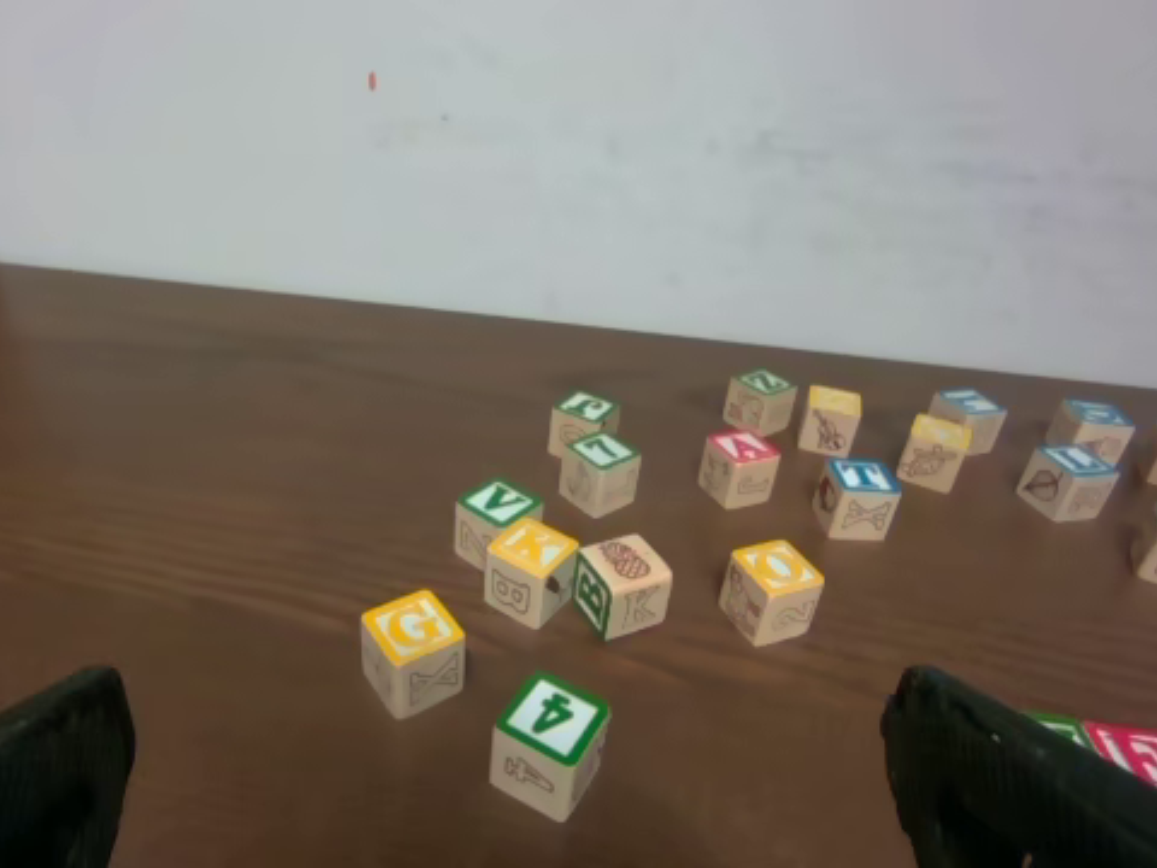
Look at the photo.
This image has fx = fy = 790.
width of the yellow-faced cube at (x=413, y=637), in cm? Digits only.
4.1
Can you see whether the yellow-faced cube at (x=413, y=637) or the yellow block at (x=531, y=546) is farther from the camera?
yellow block
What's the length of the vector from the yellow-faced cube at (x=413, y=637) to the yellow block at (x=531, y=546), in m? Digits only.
0.072
